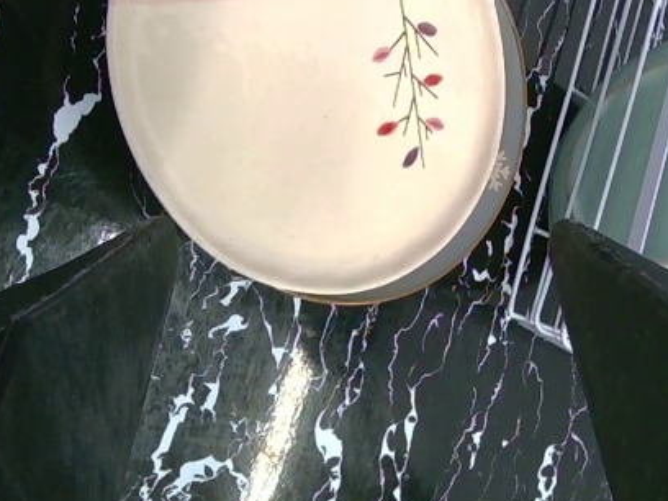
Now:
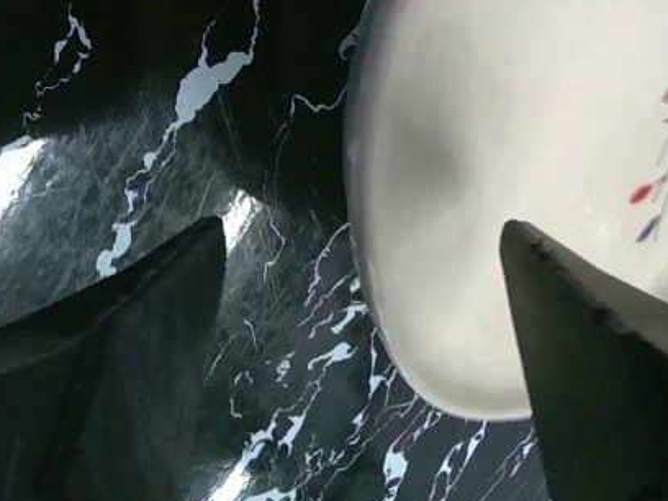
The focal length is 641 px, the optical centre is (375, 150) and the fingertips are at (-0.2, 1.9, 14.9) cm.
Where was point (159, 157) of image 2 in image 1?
[49, 167]
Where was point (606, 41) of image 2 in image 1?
[298, 23]
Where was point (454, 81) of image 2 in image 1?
[177, 53]
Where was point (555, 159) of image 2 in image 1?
[285, 101]
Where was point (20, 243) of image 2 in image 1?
out of view
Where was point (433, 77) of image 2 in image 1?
[159, 52]
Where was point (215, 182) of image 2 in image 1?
[92, 183]
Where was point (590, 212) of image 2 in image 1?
[338, 140]
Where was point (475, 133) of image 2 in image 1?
[208, 85]
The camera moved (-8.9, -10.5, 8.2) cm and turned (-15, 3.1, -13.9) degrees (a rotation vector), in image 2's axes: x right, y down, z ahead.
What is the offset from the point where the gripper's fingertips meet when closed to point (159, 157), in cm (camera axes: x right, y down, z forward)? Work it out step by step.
In image 1: (49, 167)
Lens distortion: small
Without the rotation = (49, 167) rotated by (15, -3.1, 13.9) degrees = (15, -95)
Disparity in y = -95 - 157 = -252 px
Pixels from centre = -95 - 150 = -245 px
Depth = (focal length × move down - pixels from centre × move ahead) / disparity = (641 × (-10.5) - (-245) × 8.2) / (-252) = (-6730.5 - (-2009)) / (-252) = -4721.5 / (-252) = 18.7 cm
Right of the camera = (x - centre x) × depth / focal length = (159 - 375) × 18.7 / 641 = -6.3 cm
Down from the camera = (y - centre y) × depth / focal length = (157 - 150) × 18.7 / 641 = 0.2 cm
Offset = (right, down, depth) - fingertips = (-6.3, 0.2, 18.7) - (-0.2, 1.9, 14.9) = (-6.1, -1.7, 3.8) cm
Is that point where the fingertips would close? no
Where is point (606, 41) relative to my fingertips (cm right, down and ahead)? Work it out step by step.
In image 1: (298, 23)
Lens distortion: small
Without the rotation = (298, 23) rotated by (15, -3.1, 13.9) degrees = (312, -187)
Disparity in x = 312 - 606 = -294 px
Pixels from centre = 312 - 375 = -63 px
Depth = (focal length × move right - pixels from centre × move ahead) / disparity = (641 × (-8.9) - (-63) × 8.2) / (-294) = (-5704.9 - (-516.6)) / (-294) = -5188.3 / (-294) = 17.6 cm
Right of the camera = (x - centre x) × depth / focal length = (606 - 375) × 17.6 / 641 = 6.3 cm
Down from the camera = (y - centre y) × depth / focal length = (41 - 150) × 17.6 / 641 = -3.0 cm
Offset = (right, down, depth) - fingertips = (6.3, -3.0, 17.6) - (-0.2, 1.9, 14.9) = (6.5, -4.9, 2.7) cm
Is that point where the fingertips would close? no
